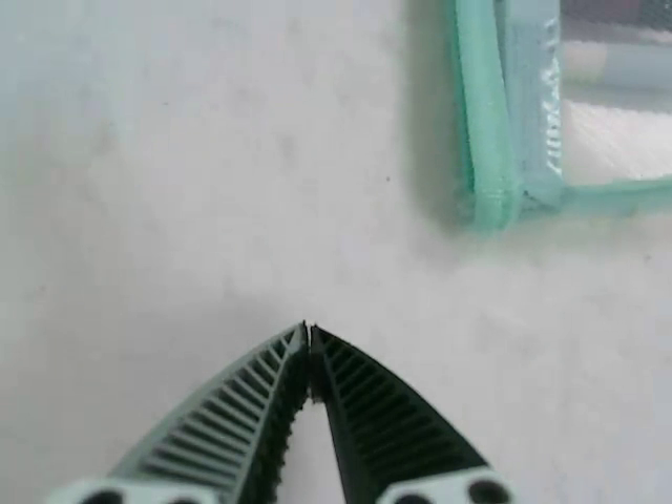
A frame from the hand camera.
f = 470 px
Query: Depth reading at the point at x=11, y=23 in cm? Round it.
Result: 19
Query: Depth reading at the point at x=319, y=341 in cm? Round it.
Result: 12
Query: Depth reading at the point at x=289, y=222 in cm? Round it.
Result: 17
Query: Depth reading at the point at x=589, y=432 in cm? Round it.
Result: 15
Query: Depth reading at the point at x=264, y=411 in cm? Round it.
Result: 9
Query: Depth reading at the point at x=99, y=427 in cm? Round it.
Result: 16
Query: What distance is the point at x=362, y=45 from the camera at in cm? Round it.
Result: 18
Query: distance the point at x=99, y=427 and the point at x=362, y=45
(in cm) Round it.
Result: 17
